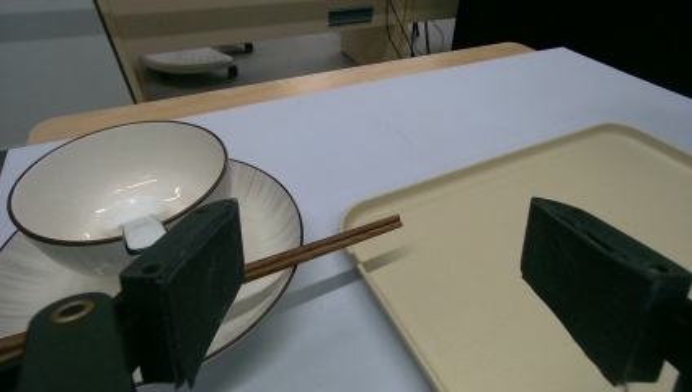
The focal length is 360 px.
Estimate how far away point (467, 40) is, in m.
1.374
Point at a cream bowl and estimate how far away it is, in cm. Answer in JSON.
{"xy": [142, 169], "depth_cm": 25.4}
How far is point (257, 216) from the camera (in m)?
0.272
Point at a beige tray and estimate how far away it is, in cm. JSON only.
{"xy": [488, 342], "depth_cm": 21.5}
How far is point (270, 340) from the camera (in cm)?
21.2
